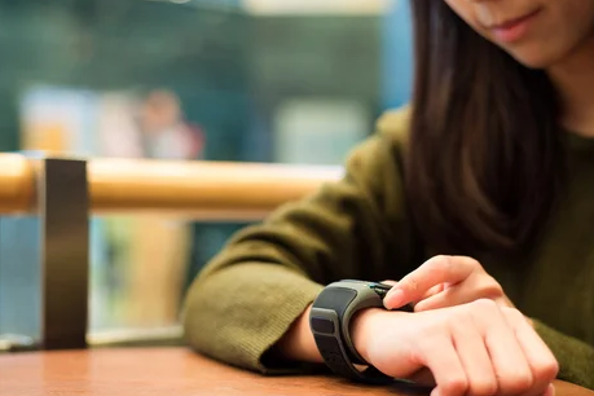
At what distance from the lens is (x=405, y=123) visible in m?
1.19

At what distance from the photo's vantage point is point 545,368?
63cm

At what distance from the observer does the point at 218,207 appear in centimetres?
124

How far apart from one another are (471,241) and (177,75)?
3.12 metres

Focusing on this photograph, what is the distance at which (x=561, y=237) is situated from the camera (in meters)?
1.04

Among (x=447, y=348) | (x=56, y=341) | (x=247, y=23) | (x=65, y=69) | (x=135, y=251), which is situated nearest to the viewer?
(x=447, y=348)

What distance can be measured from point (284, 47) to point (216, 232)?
2.46 m

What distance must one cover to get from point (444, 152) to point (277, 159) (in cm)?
320

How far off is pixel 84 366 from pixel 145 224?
150cm

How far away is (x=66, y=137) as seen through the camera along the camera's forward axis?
131 inches

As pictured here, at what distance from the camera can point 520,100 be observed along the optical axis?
110cm

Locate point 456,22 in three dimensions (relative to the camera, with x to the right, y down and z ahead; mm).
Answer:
(194, -213, 1125)

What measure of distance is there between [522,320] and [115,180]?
2.00 ft

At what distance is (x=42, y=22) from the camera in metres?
3.61

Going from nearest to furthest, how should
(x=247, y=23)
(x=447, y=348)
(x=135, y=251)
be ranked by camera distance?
(x=447, y=348) < (x=135, y=251) < (x=247, y=23)

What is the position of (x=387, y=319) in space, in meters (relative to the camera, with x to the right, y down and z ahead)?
(0.07, 0.10, 0.73)

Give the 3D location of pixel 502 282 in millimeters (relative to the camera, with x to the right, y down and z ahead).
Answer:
(240, 99, 1069)

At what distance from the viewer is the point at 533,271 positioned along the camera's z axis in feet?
3.45

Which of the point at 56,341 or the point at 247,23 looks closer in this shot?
the point at 56,341

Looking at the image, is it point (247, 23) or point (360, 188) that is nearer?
point (360, 188)

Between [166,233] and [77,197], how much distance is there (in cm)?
149

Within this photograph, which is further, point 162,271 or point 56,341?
point 162,271

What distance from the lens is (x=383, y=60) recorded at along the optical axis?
455cm
